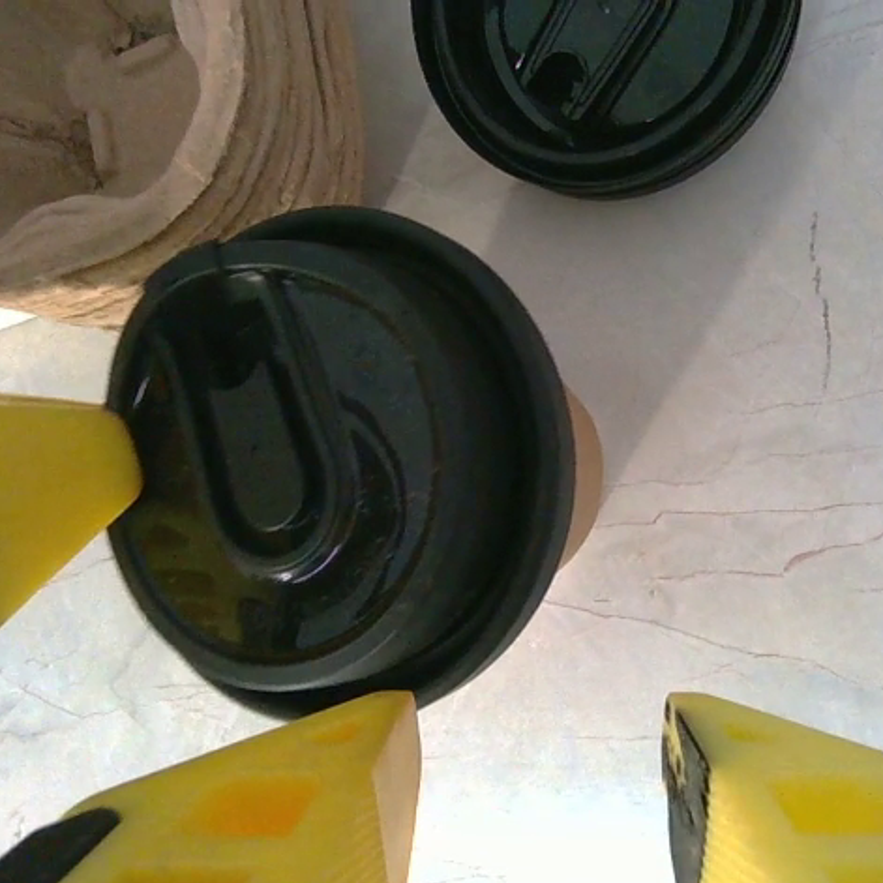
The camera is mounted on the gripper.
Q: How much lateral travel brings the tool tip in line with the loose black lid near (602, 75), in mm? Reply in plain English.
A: Measured sideways from the fingers, the position of the loose black lid near (602, 75) is 16 millimeters right.
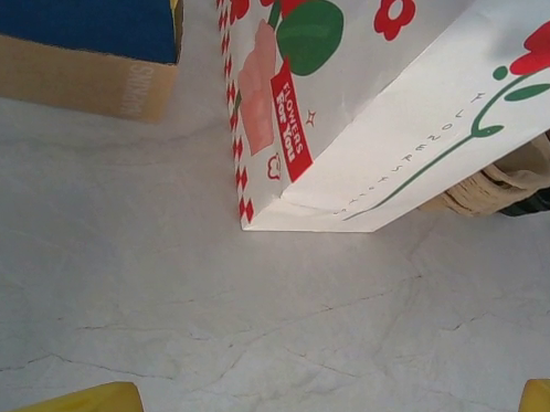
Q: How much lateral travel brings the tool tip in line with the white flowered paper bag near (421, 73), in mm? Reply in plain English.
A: Measured sideways from the fingers, the position of the white flowered paper bag near (421, 73) is 35 millimeters right.
